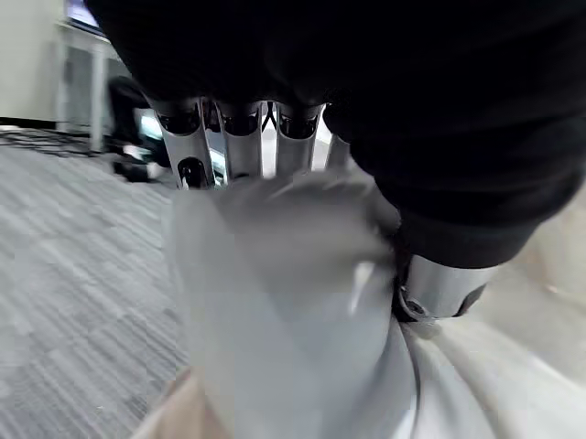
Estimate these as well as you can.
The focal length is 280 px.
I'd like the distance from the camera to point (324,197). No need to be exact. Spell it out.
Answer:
Twelve centimetres
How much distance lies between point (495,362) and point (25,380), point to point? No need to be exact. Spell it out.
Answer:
Eighty-three centimetres
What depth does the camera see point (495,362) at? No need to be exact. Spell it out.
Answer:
Thirteen centimetres
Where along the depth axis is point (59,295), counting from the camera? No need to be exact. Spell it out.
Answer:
Seventy-seven centimetres
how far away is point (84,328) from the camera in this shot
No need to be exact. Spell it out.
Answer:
Seventy-one centimetres
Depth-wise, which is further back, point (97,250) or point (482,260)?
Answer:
Point (97,250)
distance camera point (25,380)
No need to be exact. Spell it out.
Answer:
Fifty-six centimetres
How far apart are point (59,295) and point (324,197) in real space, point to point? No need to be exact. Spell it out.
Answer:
Ninety-five centimetres
